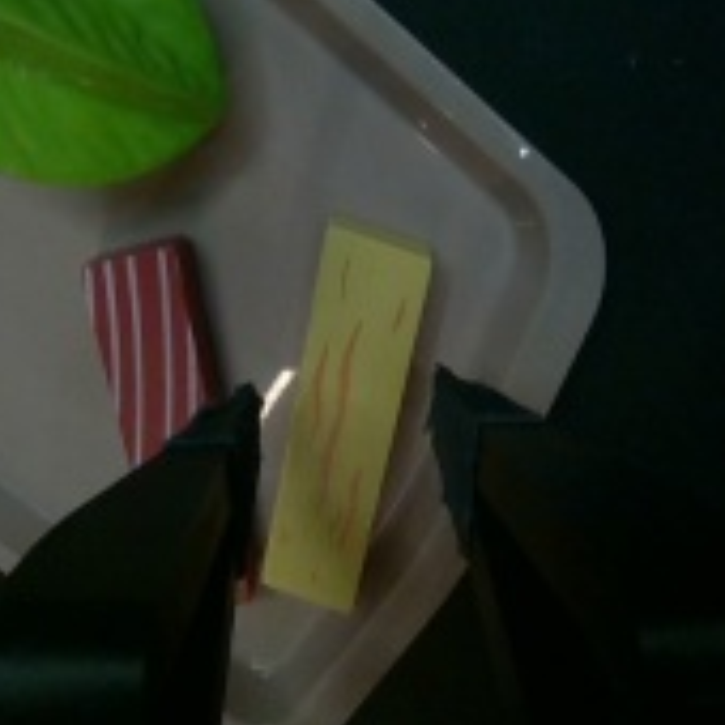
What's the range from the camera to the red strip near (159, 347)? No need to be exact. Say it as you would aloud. one hundred sixty-two millimetres
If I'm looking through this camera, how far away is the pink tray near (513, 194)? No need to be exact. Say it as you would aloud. one hundred fifty-five millimetres
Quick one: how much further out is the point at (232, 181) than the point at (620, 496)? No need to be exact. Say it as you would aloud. sixty-seven millimetres
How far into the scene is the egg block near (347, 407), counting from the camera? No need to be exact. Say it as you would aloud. one hundred sixty-three millimetres
